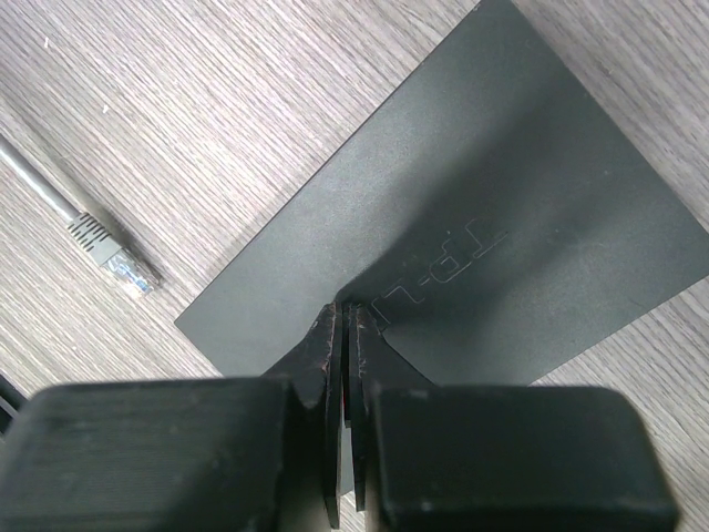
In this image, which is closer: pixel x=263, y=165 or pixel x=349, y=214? Pixel x=349, y=214
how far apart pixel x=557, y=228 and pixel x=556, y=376 Roughly 0.068 m
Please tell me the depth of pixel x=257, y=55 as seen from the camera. Roughly 0.156 m
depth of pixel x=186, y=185 Roughly 0.179 m
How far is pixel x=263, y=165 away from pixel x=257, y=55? Roughly 0.039 m
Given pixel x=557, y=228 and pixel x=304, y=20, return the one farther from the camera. Pixel x=304, y=20
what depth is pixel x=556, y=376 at Roughly 0.166 m
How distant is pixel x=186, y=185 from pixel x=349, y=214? Roughly 0.081 m
